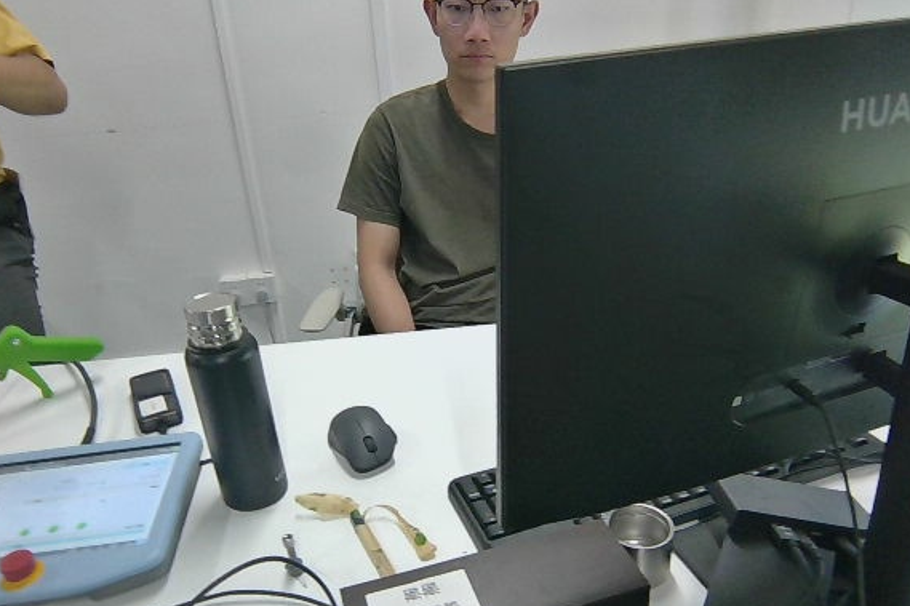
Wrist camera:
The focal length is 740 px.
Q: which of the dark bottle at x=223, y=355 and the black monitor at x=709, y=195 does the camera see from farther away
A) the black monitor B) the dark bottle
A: B)
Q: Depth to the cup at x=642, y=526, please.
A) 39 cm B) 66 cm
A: B)
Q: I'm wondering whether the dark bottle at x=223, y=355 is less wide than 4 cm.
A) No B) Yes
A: A)
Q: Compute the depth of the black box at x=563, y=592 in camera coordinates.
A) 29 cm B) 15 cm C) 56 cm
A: C)
